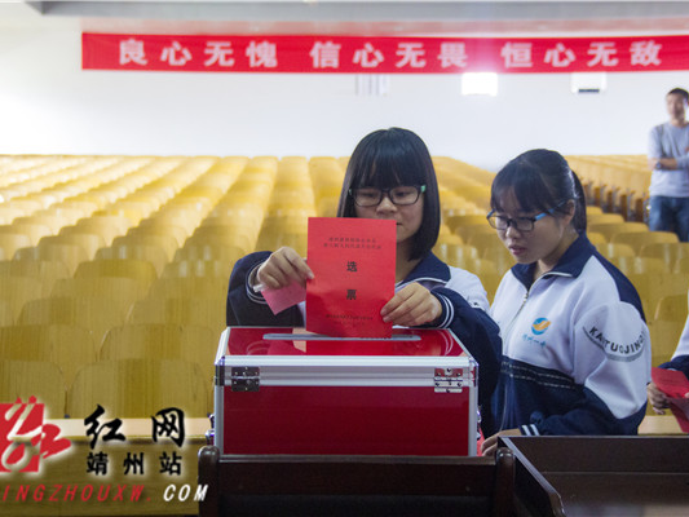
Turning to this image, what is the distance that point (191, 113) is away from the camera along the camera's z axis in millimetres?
14406

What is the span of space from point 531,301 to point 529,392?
17 centimetres

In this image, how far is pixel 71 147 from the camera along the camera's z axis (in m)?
14.4

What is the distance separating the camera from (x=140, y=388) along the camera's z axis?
7.75 feet

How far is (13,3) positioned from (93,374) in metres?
11.1

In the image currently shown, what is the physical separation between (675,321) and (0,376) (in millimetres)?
2618

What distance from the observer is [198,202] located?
6.91 m

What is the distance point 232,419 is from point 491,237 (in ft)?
13.8

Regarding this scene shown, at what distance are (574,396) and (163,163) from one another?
11.5 m

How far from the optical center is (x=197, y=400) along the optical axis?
2.37 metres

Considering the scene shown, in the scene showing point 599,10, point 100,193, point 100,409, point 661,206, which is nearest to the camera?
point 100,409

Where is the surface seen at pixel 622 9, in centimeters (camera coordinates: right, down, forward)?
(417, -373, 1111)

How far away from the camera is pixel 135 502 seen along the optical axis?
1752 mm

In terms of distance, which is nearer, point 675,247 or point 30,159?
point 675,247

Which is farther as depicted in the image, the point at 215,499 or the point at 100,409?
the point at 100,409

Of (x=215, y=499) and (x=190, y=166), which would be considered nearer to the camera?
(x=215, y=499)

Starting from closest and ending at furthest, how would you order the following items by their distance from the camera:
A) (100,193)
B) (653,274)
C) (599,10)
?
1. (653,274)
2. (100,193)
3. (599,10)

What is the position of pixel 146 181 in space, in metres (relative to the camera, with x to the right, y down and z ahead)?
(-2.48, -0.97, 9.31)

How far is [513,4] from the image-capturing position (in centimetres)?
1123

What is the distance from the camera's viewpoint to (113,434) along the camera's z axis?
173cm

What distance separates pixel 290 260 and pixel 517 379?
1.81 feet

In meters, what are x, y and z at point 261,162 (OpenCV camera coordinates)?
(-1.41, -1.64, 12.63)

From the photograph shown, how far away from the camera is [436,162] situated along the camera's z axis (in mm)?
12863
